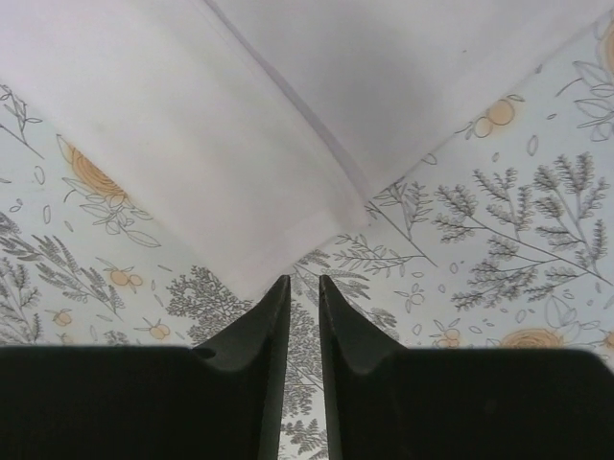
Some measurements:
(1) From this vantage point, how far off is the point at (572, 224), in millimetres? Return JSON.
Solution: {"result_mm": 201}
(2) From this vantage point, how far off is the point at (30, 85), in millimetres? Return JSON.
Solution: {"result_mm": 188}
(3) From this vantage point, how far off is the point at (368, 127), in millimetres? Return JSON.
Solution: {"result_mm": 186}
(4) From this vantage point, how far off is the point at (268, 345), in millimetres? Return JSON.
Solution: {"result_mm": 81}
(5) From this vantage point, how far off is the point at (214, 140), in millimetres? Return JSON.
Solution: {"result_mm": 194}
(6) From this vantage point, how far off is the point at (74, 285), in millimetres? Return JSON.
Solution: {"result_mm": 245}
